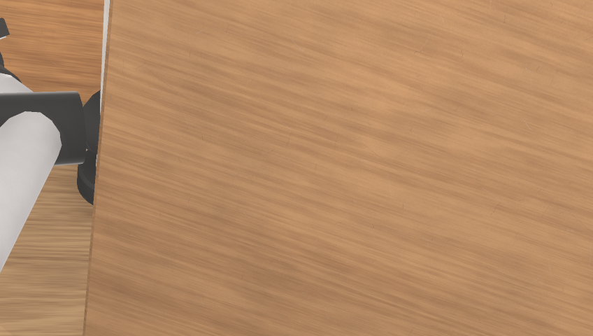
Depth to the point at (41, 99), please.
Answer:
About 418 millimeters.
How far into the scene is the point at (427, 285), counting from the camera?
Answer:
That's 424 millimeters.
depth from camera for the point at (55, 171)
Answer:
About 804 millimeters.
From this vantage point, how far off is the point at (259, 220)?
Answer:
It's roughly 416 millimeters from the lens.
